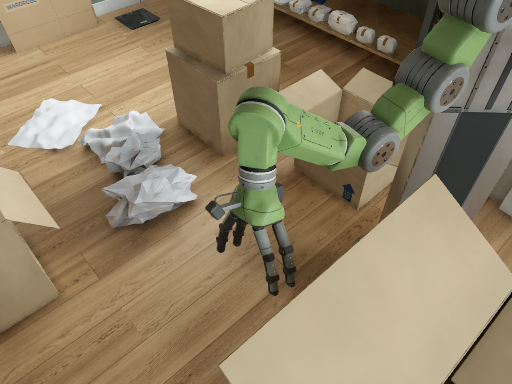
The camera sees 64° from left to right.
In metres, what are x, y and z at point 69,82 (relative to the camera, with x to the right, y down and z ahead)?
(-1.353, -0.794, 2.983)

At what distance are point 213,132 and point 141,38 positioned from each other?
158.4 cm

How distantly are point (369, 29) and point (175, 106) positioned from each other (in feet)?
4.855

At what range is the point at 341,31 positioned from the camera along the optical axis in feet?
9.986

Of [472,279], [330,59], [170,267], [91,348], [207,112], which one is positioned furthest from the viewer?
[330,59]

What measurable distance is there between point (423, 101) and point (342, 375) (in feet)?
1.712

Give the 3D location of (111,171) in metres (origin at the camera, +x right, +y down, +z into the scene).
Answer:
(-0.802, -0.114, 2.283)

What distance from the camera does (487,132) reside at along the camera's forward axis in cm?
112.8

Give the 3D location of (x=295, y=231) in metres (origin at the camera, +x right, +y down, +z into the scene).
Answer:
(0.198, 0.198, 2.058)

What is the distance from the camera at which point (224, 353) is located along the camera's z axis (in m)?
1.645

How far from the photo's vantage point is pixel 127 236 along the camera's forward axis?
204.1 centimetres

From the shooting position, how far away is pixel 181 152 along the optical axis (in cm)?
246.3

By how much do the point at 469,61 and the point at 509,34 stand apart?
0.256 meters

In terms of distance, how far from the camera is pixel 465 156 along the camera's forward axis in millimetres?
1195

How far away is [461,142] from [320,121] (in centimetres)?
66.2

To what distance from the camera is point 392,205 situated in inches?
56.10

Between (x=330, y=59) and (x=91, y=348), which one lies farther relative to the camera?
(x=330, y=59)

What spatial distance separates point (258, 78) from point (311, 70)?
3.111ft

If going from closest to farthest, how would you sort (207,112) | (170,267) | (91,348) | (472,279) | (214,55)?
(472,279), (91,348), (170,267), (214,55), (207,112)

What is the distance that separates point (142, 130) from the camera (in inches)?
99.45

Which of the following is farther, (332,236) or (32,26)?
(32,26)

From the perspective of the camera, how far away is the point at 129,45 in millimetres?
3351

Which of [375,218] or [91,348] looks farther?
[375,218]
